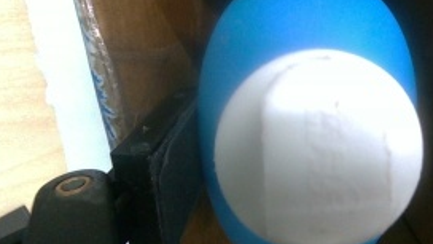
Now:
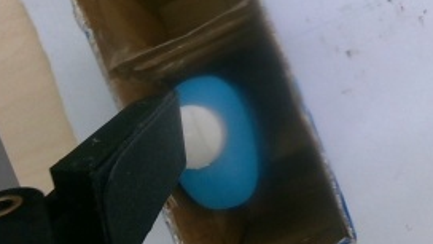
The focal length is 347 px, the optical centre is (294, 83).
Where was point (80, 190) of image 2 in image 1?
on the gripper
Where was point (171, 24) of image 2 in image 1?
out of view
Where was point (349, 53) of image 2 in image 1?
out of view
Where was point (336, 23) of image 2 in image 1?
out of view
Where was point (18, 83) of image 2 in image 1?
out of view
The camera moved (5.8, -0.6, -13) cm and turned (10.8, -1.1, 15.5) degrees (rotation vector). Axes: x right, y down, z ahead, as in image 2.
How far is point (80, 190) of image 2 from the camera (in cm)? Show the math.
Same point in image 1: it moves with the camera, so can't triangulate
Estimated depth: about 6.0 cm
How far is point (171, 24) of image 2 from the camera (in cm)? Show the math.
Same point in image 1: out of view, so can't triangulate
Estimated depth: about 36.8 cm
